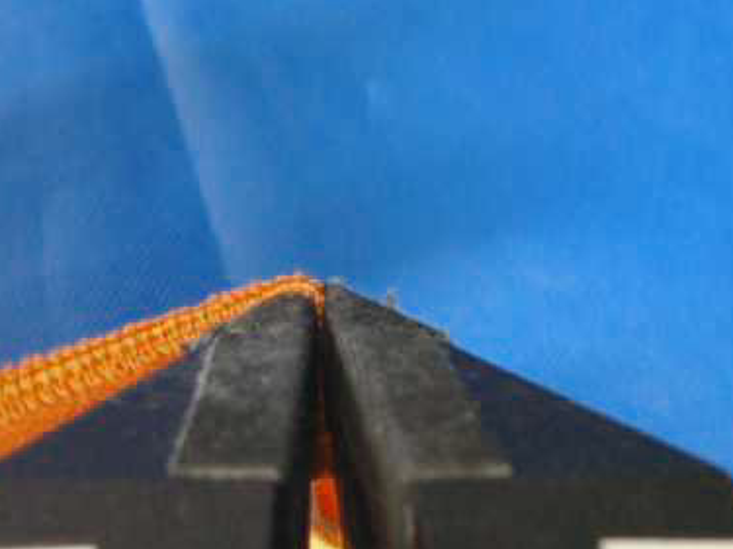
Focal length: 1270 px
the surface at column 108, row 227/the surface at column 583, row 57 farther from lens:
surface at column 583, row 57
depth reading for the surface at column 423, row 331 (cm):
13
3D distance between the surface at column 466, row 211 and the surface at column 417, row 510 (cm):
19
larger camera distance the surface at column 425, row 532 or the surface at column 466, row 211:
surface at column 466, row 211
estimated depth of the surface at column 417, row 510 (cm):
9
the surface at column 423, row 331 to the surface at column 679, row 241 straight line (cm):
16
depth reading for the surface at column 679, row 241 (cm):
28
